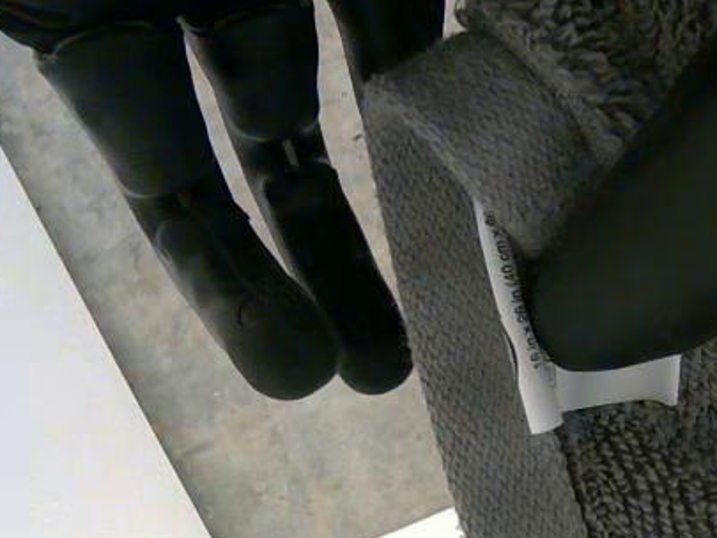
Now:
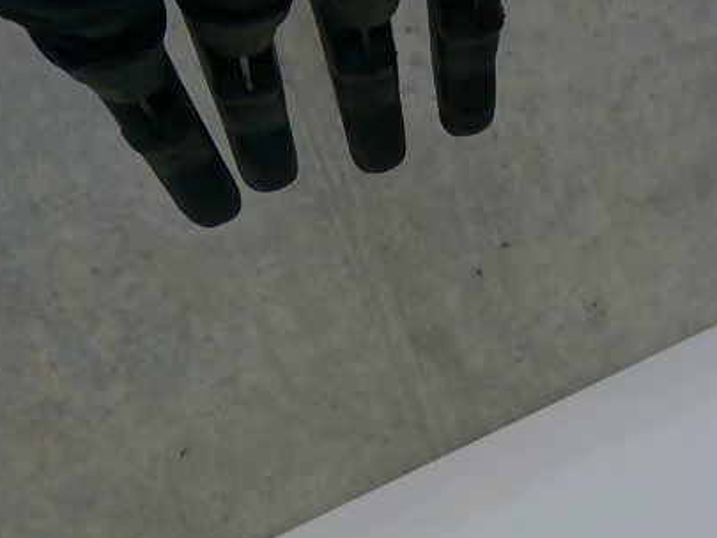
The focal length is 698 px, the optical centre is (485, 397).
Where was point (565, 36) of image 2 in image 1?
out of view
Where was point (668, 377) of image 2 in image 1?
out of view
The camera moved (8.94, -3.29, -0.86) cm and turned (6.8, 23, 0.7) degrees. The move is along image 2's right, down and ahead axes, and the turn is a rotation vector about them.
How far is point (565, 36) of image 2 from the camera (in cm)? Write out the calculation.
Same point in image 1: out of view, so can't triangulate
Depth ≈ 69.1 cm
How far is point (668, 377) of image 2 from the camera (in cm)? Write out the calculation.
Same point in image 1: out of view, so can't triangulate
Depth ≈ 67.6 cm
